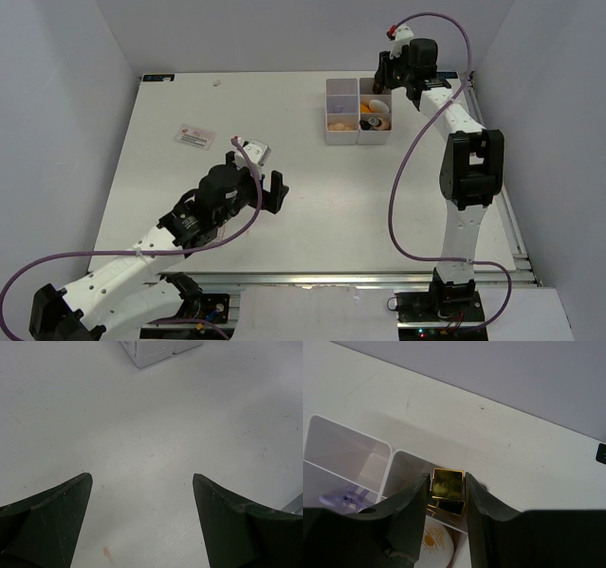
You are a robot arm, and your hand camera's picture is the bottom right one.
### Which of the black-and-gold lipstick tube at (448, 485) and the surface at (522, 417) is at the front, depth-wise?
the black-and-gold lipstick tube at (448, 485)

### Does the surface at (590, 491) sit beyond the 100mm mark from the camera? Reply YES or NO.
YES

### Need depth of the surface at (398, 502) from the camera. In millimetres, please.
around 87mm

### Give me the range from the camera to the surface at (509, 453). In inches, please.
around 12.2in

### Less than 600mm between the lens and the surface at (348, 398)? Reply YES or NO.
YES

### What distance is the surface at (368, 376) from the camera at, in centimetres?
around 34.8cm

